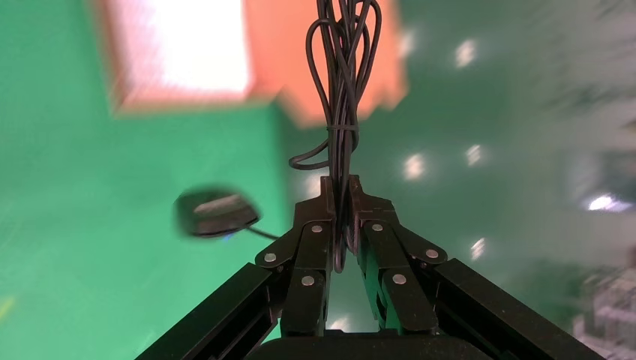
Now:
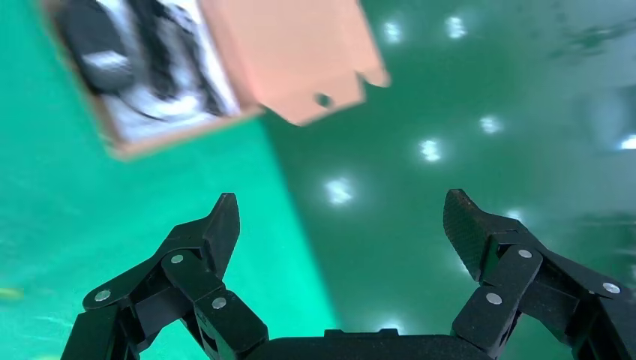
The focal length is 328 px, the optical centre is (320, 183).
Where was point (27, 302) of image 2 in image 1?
out of view
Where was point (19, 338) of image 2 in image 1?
out of view
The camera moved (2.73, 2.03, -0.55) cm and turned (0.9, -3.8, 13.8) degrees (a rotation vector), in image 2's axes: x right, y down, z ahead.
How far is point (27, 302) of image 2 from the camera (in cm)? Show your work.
Match in image 1: out of view, so can't triangulate
Depth ≈ 31.9 cm
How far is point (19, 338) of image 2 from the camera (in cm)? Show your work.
Match in image 1: out of view, so can't triangulate
Depth ≈ 31.2 cm
